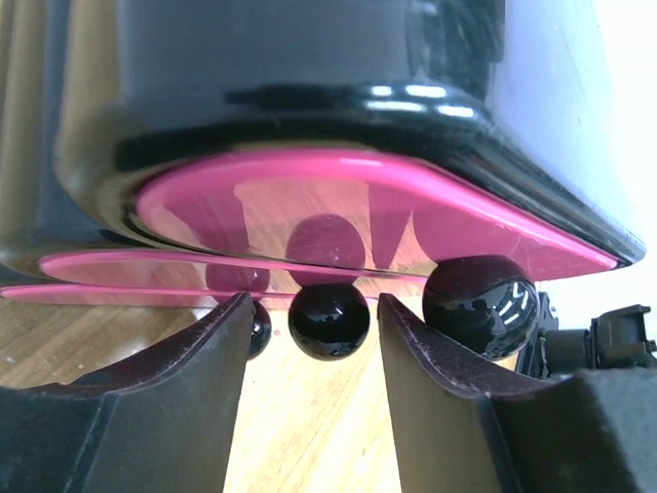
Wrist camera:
Which has more distance from the camera: the spot at (534,191) or the spot at (331,394)? Answer: the spot at (331,394)
Is the spot at (172,229) farther from the camera than the spot at (618,176), or is it the other way around? Answer: the spot at (618,176)
How far from the camera would you say the spot at (395,439) is? No need to be exact. Answer: around 12 centimeters
Give me the depth of the spot at (156,224). No need to be exact. Answer: around 7 centimeters
Please estimate how far the spot at (156,224) lies from the spot at (618,176). No need to be exact. Answer: around 12 centimeters
